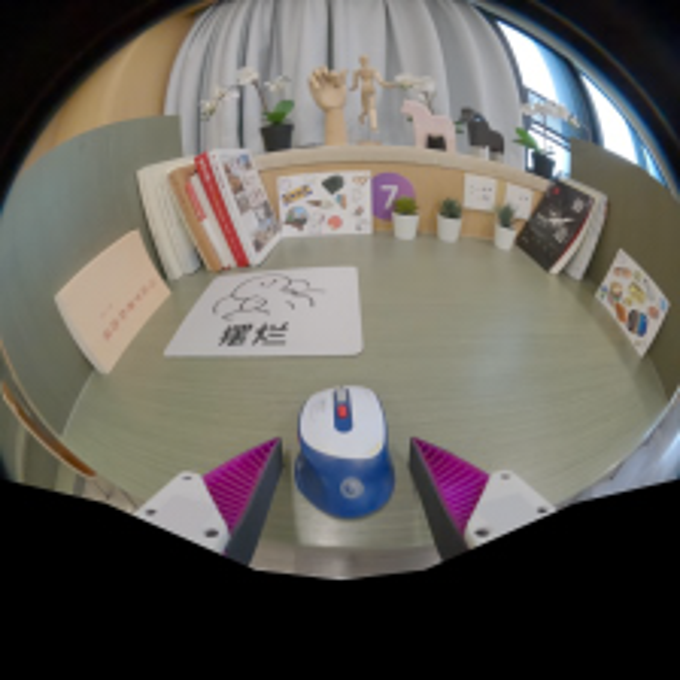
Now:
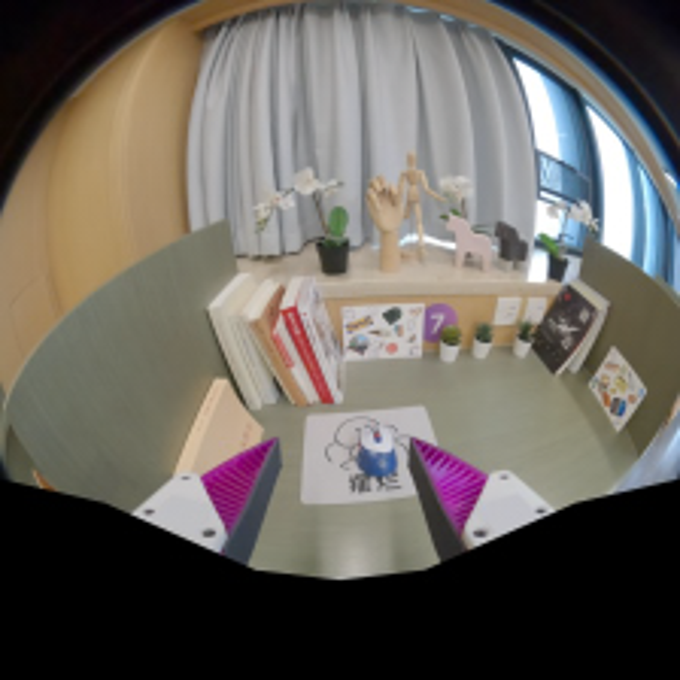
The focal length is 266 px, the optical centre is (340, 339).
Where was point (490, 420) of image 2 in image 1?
[449, 289]
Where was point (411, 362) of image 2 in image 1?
[358, 238]
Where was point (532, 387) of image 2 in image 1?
[517, 274]
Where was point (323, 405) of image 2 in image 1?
[238, 268]
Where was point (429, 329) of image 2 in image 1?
[380, 203]
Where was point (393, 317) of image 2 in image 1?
[334, 186]
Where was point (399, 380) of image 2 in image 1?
[335, 249]
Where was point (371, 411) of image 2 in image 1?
[288, 270]
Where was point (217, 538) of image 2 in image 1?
on the gripper
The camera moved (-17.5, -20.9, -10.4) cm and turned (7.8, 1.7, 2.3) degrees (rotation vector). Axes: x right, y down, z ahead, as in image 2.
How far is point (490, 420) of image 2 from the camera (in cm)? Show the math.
In image 1: (449, 289)
Lens distortion: too large to triangulate
Depth by eye ~ 49.5 cm
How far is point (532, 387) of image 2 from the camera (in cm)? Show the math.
In image 1: (517, 274)
Lens distortion: too large to triangulate
Depth by eye ~ 55.5 cm
